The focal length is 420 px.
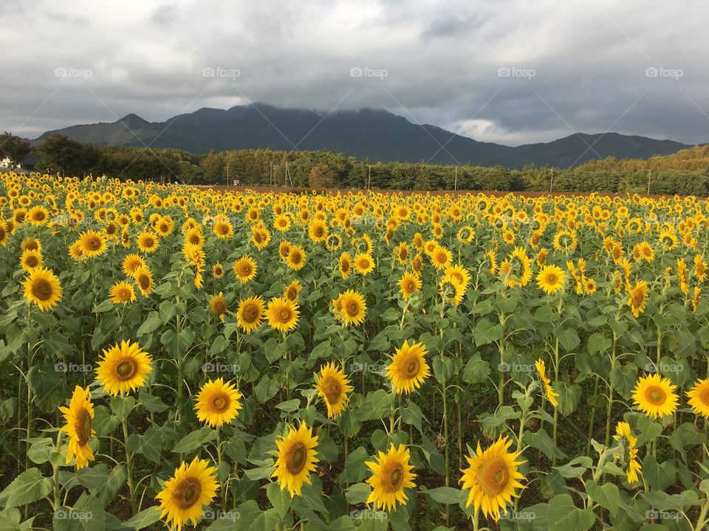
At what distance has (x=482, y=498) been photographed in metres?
2.15

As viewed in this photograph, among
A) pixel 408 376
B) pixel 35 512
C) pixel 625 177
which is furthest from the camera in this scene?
pixel 625 177

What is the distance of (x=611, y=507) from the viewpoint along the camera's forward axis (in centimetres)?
209

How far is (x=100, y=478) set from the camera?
2.34 m

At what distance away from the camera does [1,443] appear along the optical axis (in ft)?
14.0

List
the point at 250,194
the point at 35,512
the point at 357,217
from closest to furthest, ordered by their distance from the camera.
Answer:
1. the point at 35,512
2. the point at 357,217
3. the point at 250,194

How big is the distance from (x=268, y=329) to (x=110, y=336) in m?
2.26

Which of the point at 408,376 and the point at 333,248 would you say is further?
the point at 333,248

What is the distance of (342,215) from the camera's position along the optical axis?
32.2 feet

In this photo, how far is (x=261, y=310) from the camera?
4.30m

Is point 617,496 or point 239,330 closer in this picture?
point 617,496

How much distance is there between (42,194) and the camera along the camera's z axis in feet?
48.2

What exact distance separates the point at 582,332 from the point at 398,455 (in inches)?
226

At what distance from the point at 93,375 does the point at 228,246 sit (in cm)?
359

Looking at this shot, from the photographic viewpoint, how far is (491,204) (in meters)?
17.1

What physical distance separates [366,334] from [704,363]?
5.40 m

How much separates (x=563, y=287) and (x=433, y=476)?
97.0 inches

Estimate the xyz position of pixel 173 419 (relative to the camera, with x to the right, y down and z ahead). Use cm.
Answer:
(-168, 142, 392)

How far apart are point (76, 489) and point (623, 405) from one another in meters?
6.32

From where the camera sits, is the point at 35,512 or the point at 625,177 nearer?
the point at 35,512

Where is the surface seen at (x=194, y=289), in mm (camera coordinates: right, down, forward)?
(-2102, 316, 5574)

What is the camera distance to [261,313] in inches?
170

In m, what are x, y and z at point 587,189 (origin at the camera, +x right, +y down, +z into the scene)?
(30.89, -10.13, 56.22)
